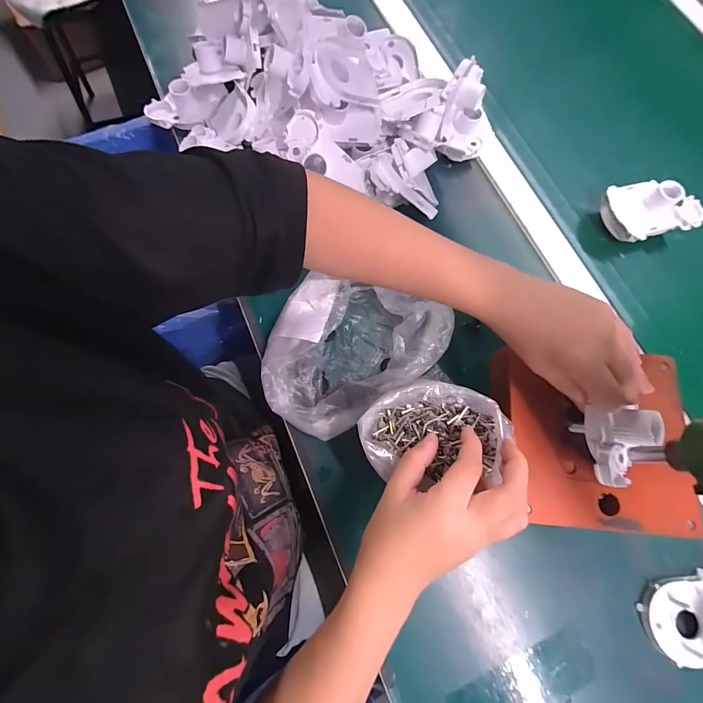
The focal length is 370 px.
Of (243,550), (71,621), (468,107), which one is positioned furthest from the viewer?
(468,107)

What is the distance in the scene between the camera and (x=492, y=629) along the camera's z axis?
32.8 cm

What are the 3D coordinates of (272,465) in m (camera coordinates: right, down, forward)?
(-0.077, 0.111, 0.357)

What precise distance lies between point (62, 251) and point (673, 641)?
0.54m

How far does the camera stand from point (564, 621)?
0.33 meters

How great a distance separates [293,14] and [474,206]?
0.31 m

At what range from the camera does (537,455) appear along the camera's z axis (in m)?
0.31

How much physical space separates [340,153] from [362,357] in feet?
0.71

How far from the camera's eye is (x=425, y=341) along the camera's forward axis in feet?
1.19

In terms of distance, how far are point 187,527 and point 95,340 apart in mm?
121

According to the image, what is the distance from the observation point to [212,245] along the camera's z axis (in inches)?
9.81

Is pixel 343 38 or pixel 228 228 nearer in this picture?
pixel 228 228

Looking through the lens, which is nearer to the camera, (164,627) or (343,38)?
(164,627)

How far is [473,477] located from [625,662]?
0.26 m

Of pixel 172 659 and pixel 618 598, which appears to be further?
pixel 618 598

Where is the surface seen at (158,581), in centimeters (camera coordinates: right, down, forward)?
(-10.5, 12.5, 19.9)

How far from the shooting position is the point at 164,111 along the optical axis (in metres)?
0.47

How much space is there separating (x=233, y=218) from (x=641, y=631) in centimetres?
49.0

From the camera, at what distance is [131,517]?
204 millimetres

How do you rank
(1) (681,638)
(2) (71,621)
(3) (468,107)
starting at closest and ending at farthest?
(2) (71,621) → (1) (681,638) → (3) (468,107)

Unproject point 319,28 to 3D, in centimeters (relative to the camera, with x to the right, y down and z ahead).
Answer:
(-3.7, -37.6, 42.8)

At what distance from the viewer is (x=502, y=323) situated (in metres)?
0.28

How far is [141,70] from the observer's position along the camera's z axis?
3.988 ft
